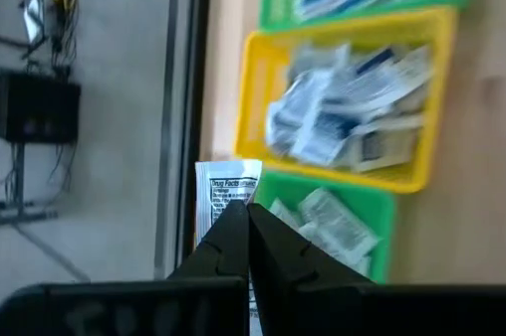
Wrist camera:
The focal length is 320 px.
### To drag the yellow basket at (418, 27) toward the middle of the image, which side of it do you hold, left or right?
Left

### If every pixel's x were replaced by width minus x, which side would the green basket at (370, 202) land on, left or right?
Left

